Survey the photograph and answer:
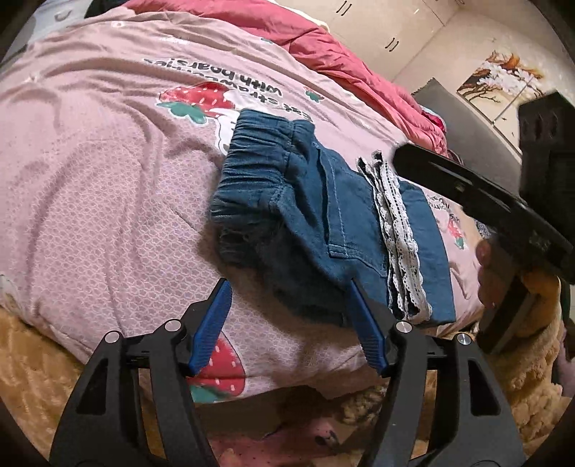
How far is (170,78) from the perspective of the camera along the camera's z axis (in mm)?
195

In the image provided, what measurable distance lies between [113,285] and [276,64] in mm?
495

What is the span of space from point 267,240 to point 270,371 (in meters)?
0.09

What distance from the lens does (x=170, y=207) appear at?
0.406ft

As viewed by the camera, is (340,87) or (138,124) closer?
(138,124)

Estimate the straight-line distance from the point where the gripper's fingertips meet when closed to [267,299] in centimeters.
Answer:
1.7

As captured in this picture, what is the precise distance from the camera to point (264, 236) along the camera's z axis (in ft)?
0.37

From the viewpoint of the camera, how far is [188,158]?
14.5 centimetres

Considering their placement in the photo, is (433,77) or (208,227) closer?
(208,227)

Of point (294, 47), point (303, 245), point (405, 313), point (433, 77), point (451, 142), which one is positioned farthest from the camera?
point (433, 77)

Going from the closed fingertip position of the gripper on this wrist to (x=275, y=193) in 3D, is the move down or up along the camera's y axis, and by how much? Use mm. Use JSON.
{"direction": "up", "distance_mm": 53}

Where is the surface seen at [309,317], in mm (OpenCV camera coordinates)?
(16, 62, 145)

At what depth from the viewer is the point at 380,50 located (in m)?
1.97

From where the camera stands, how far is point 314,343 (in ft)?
0.46

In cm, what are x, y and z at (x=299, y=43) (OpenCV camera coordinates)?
(4.9, -69.6, 61.4)

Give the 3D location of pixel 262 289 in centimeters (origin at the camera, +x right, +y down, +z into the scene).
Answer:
(-1.5, 3.9, 13.7)

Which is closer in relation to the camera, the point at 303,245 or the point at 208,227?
the point at 303,245

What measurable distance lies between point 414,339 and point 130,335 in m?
0.13

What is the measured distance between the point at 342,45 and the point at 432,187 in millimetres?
1040

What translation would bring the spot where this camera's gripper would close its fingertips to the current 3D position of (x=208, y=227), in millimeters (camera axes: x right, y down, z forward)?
(-49, -36, 2)

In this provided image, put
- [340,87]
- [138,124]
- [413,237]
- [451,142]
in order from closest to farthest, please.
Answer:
[138,124], [413,237], [340,87], [451,142]

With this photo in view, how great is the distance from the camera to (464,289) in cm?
33.4

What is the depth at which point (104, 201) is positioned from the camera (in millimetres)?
99

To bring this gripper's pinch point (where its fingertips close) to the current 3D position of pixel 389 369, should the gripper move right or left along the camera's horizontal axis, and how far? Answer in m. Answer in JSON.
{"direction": "right", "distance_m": 0.036}

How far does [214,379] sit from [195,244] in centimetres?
8.7

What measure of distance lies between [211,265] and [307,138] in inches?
3.94

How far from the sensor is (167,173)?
13.2 cm
